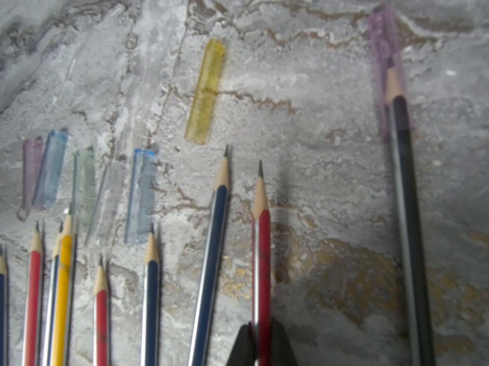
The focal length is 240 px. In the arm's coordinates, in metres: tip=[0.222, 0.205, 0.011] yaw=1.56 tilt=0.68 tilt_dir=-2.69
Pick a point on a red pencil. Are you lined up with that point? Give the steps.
Red pencil: pixel (260, 206)
Going straight down, the gripper lands at: (266, 339)
Gap right in the picture ≈ -0.003 m
Gap up in the picture ≈ 0.051 m
Picture right, in the arm's axes = (cos(yaw), sin(yaw)) = (cos(1.56), sin(1.56)) = (0.011, 1.000)
Picture up, in the arm's axes = (-sin(yaw), cos(yaw)) = (-1.000, 0.011)
Move = gap right * picture right + gap up * picture up = -0.003 * (0.011, 1.000) + 0.051 * (-1.000, 0.011) = (-0.051, -0.002) m
New position = tip + move = (0.222, 0.205) + (-0.051, -0.002) = (0.171, 0.203) m
Length of the move = sqrt((-0.051)^2 + (-0.002)^2) = 0.051 m
Lined up (within 0.02 m)? 0.051 >= 0.02, so no
